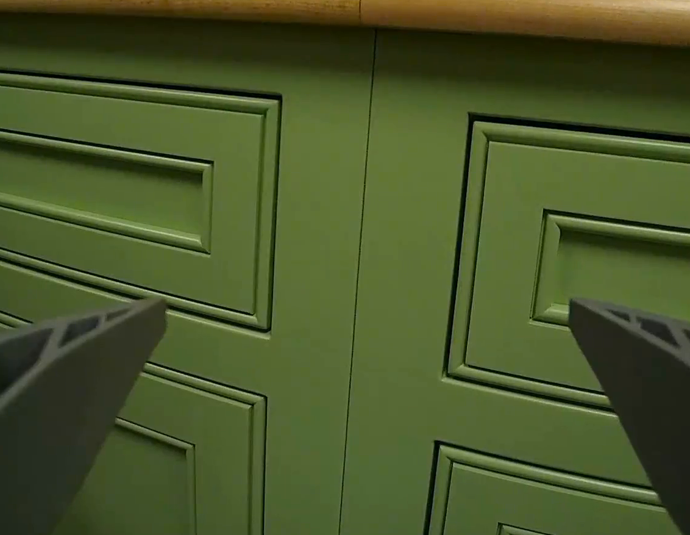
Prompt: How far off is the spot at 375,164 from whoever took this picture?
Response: 30.3 centimetres

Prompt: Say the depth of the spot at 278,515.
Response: 39.5 centimetres

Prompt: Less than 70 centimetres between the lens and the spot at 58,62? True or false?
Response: true

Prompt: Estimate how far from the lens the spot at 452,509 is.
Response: 34.7 centimetres

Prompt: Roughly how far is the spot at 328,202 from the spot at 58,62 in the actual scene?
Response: 20.4 centimetres

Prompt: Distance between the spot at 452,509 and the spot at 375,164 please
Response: 19.8 centimetres

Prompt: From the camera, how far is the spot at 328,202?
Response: 31.9 centimetres

